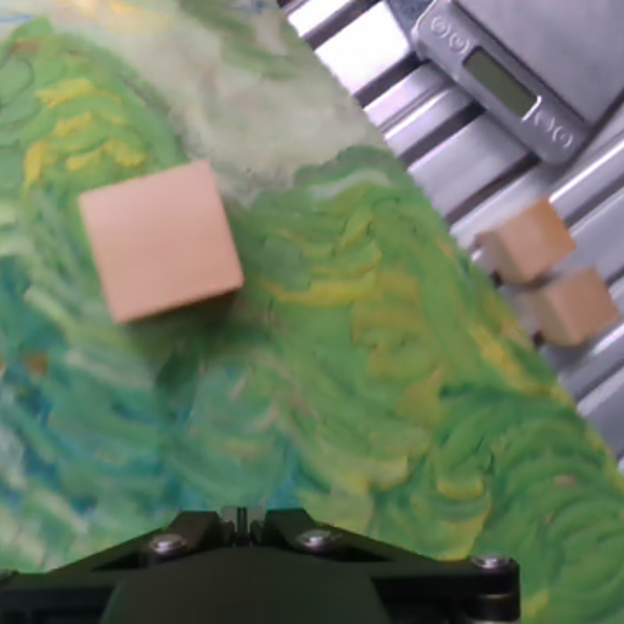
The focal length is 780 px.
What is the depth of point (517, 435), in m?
0.42
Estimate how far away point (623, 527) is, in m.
0.42
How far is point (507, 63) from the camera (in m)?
0.40
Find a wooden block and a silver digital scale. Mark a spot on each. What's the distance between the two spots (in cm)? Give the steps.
Wooden block: pixel (526, 245), depth: about 38.8 cm
Silver digital scale: pixel (546, 58), depth: about 39.8 cm
Offset in the image plane: about 9.6 cm
Depth offset = 39.8 - 38.8 = 1.0 cm
Distance = sqrt(offset in the image plane^2 + depth offset^2) = sqrt(9.6^2 + 1.0^2) = 9.7 cm
